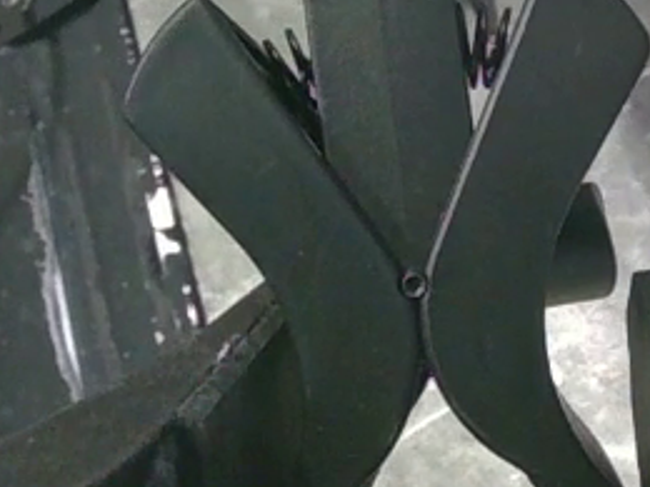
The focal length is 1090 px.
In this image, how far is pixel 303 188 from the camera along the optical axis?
119mm

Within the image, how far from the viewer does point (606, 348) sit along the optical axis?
0.37 metres

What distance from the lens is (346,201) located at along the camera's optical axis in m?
0.12

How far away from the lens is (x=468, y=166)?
0.384 feet

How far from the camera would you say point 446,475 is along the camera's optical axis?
39.3 cm

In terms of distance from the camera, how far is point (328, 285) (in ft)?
0.39

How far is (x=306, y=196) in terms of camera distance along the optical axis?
0.390 ft

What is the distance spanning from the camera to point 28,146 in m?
0.53

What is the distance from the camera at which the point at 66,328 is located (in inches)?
19.61

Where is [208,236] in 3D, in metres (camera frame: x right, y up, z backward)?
(-0.046, 0.004, -0.468)

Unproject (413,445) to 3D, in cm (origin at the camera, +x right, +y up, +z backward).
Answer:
(3.4, -7.3, -40.2)

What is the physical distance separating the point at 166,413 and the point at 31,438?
11 mm

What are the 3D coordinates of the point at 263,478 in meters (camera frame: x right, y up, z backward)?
(-0.006, -0.024, -0.117)

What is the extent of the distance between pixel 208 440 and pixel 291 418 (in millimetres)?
29
